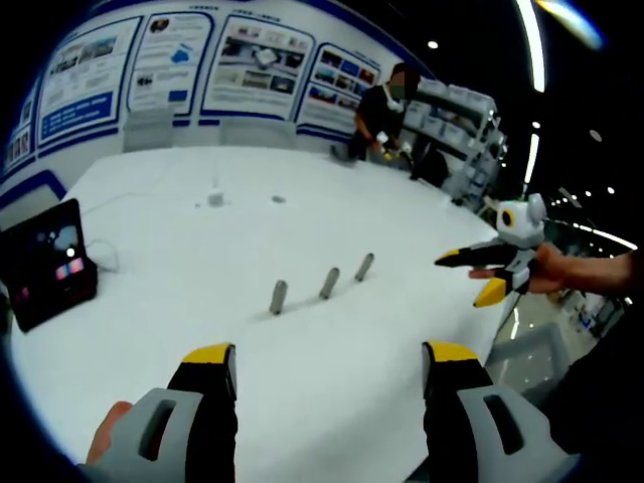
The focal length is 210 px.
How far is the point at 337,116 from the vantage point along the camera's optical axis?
2.25 metres

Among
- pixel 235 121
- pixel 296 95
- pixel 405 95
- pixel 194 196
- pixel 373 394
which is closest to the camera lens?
pixel 373 394

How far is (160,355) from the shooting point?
0.17m

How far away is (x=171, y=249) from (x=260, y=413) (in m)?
0.29

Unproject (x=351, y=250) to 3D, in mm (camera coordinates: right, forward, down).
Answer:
(56, 454, 8)

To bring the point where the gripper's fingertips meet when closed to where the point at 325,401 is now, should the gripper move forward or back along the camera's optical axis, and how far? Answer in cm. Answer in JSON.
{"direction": "forward", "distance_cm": 7.7}

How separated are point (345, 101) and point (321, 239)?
2.44 meters

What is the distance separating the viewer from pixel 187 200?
416mm

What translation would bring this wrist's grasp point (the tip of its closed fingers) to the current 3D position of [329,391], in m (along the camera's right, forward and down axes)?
(0.001, 0.088, 0.108)

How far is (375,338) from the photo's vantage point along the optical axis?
0.28 m

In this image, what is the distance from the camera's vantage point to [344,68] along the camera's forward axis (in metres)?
1.81

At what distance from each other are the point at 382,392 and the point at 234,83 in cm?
225.0

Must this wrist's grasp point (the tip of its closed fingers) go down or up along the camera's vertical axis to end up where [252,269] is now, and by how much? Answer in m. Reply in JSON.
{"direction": "up", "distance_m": 0.023}

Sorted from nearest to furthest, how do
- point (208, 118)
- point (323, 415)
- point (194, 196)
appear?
point (323, 415) < point (194, 196) < point (208, 118)

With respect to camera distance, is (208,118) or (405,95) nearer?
(405,95)

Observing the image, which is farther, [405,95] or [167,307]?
[405,95]

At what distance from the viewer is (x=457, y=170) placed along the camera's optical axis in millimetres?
2059

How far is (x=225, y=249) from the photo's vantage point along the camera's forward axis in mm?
339

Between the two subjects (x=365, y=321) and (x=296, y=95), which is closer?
(x=365, y=321)

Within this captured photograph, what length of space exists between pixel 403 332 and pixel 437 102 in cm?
293.8

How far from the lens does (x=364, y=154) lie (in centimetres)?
146.3

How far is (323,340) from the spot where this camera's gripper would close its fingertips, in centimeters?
15.9

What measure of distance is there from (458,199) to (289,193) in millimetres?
1392

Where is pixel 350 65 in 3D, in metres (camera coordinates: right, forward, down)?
(0.294, 1.810, -2.096)

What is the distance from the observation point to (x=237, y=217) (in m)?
0.42

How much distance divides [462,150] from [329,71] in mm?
1687

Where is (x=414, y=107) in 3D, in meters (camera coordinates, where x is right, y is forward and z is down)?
(1.186, 2.234, -1.862)
